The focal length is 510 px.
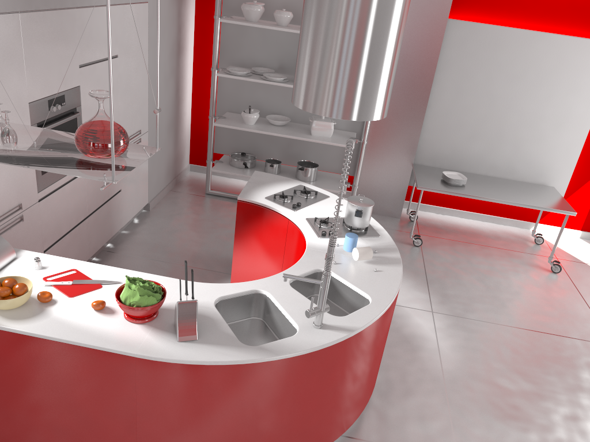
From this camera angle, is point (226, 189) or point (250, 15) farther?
point (226, 189)

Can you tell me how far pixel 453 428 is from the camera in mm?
3191

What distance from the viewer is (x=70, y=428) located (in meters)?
2.44

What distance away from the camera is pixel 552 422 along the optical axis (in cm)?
335

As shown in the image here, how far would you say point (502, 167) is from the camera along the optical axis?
5.64 metres

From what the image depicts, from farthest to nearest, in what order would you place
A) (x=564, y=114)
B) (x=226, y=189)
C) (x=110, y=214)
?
1. (x=226, y=189)
2. (x=564, y=114)
3. (x=110, y=214)

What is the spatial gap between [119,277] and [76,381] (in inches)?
22.5

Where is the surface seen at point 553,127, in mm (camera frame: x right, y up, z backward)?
(2723, 986, -5384)

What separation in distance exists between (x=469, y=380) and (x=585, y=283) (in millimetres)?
2318

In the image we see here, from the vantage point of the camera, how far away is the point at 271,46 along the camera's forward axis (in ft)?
17.9

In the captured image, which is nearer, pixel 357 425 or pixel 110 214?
pixel 357 425

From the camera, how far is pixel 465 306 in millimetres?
4469

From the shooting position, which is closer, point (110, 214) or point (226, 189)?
point (110, 214)

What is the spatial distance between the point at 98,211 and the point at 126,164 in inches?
92.0

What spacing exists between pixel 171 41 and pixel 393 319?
3.48m

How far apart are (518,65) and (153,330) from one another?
15.0 feet

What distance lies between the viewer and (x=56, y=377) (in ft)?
7.58

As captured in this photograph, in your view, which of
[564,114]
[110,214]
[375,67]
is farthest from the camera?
[564,114]

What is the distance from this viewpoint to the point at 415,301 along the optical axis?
4443 mm

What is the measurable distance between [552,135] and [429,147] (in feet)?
4.17

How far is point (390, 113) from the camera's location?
5.50 meters

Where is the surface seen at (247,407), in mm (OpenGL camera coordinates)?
(-220, -861, -2361)

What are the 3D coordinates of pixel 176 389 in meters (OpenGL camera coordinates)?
(-0.53, -0.74, -2.26)
